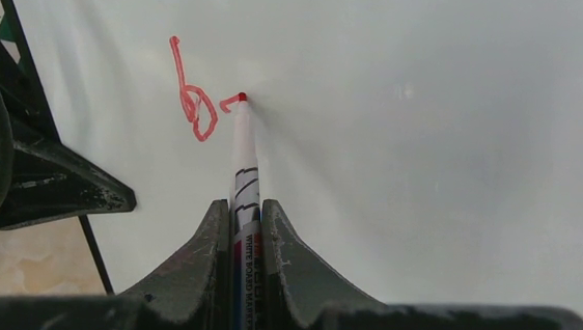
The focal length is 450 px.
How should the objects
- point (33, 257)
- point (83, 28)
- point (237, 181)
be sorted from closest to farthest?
point (237, 181)
point (83, 28)
point (33, 257)

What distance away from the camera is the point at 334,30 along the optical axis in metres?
0.156

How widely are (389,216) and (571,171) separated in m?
0.070

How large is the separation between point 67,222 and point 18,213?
0.417 ft

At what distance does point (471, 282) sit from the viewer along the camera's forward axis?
0.216 meters

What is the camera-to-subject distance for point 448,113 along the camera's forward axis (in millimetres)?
166

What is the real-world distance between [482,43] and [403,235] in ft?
0.304

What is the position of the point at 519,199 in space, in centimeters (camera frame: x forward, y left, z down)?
(18.4, -9.0, 1.4)

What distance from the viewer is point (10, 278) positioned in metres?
0.341

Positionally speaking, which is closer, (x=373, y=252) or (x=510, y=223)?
(x=510, y=223)

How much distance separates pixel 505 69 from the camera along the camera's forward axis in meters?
0.153

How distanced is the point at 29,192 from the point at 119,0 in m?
0.115

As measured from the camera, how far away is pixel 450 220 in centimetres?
19.6

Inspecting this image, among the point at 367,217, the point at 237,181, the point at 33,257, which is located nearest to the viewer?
the point at 237,181

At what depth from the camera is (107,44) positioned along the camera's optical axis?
17.7 cm

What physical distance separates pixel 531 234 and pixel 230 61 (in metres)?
0.142

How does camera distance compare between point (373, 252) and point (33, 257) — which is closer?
point (373, 252)

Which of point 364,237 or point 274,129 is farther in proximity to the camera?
point 364,237

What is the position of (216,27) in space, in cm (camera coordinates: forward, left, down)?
(16.4, 2.8, -5.1)

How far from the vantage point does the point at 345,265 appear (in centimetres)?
22.5

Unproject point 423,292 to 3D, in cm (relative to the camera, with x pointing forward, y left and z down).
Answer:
(22.7, -6.5, 6.2)

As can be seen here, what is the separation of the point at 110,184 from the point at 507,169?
0.583 ft

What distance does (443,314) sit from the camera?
0.035 m
